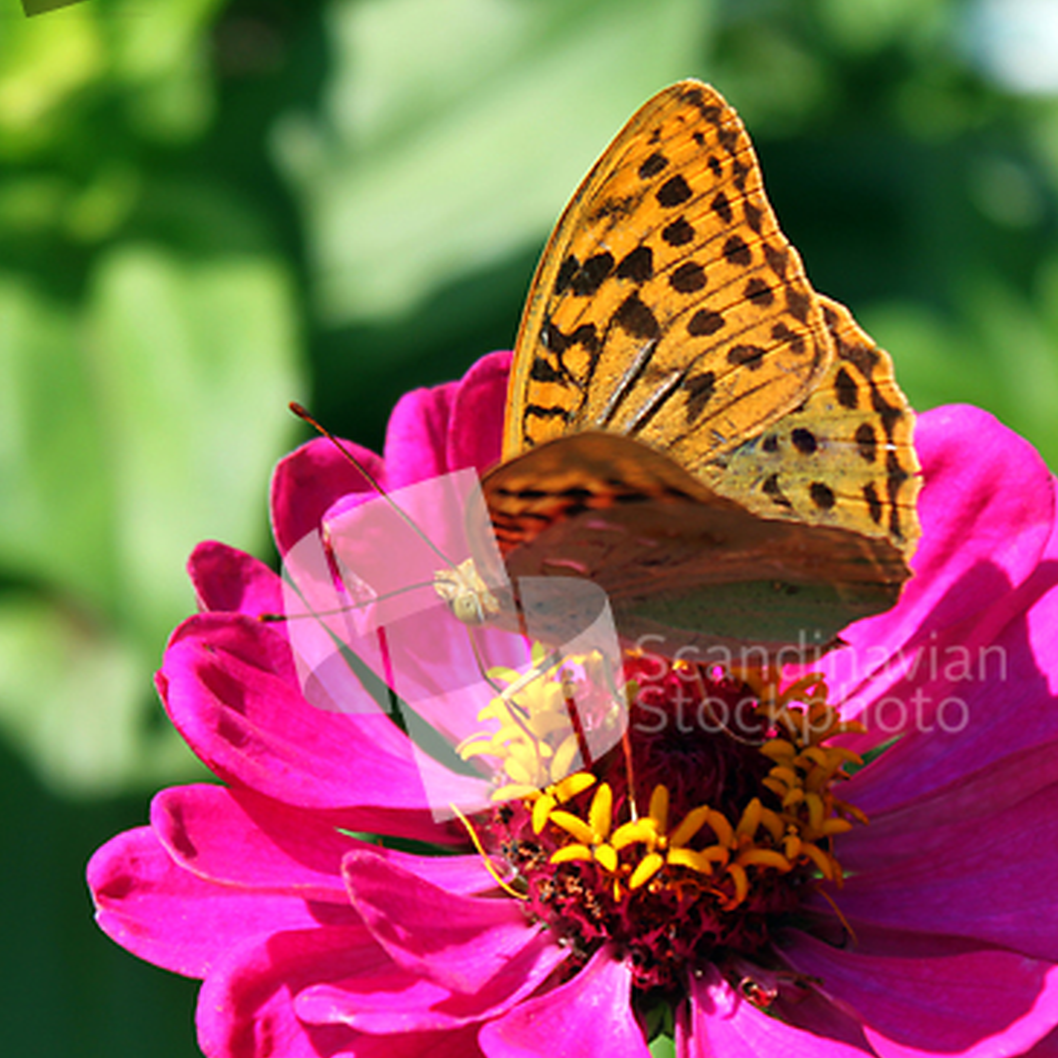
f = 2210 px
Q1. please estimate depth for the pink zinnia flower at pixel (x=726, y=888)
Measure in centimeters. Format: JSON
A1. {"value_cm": 17.0}

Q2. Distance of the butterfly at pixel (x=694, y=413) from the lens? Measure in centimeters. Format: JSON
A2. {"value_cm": 17.2}

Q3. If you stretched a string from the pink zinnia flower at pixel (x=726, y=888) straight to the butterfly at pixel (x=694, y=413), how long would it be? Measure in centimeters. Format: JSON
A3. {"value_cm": 3.7}

